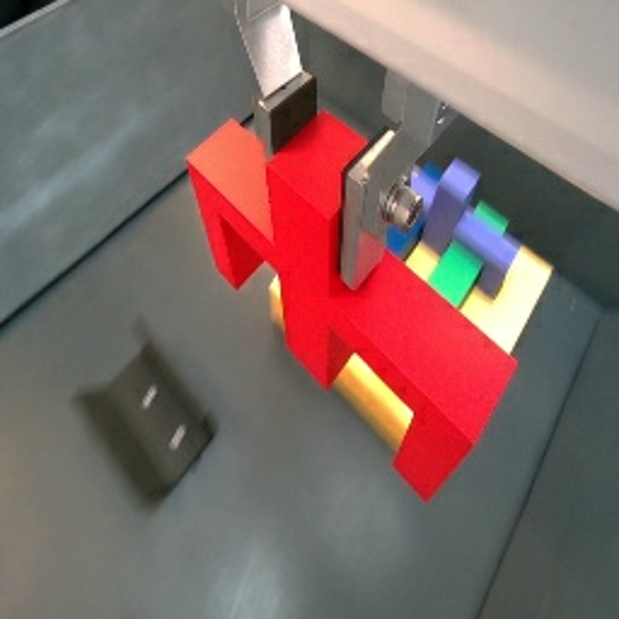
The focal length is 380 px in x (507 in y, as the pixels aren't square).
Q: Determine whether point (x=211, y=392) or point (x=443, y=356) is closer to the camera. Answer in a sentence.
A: Point (x=443, y=356) is closer.
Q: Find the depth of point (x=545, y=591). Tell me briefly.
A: Close to 31.6 cm.
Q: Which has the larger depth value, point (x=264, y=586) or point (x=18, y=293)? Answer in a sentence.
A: Point (x=18, y=293) is deeper.
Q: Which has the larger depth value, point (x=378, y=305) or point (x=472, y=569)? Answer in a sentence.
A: Point (x=472, y=569) lies farther out.
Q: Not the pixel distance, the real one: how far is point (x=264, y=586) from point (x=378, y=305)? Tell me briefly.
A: Around 28.7 cm.
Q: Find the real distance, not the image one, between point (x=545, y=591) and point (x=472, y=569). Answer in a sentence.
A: It's about 5.9 cm.
